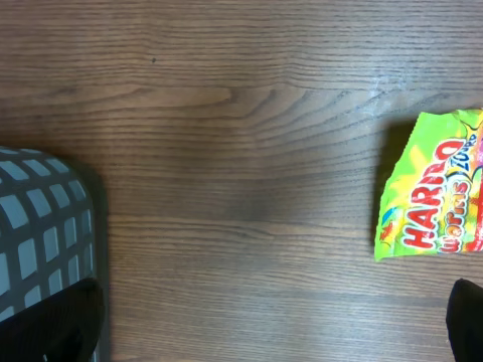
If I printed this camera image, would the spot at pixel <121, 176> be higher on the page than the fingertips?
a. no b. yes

b

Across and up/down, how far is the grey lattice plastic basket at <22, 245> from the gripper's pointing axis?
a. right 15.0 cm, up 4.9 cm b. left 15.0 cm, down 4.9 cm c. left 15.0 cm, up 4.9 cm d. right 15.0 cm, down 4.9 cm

b

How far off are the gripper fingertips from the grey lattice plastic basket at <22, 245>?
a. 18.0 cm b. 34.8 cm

a

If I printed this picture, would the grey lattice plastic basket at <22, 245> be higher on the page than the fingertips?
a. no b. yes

b

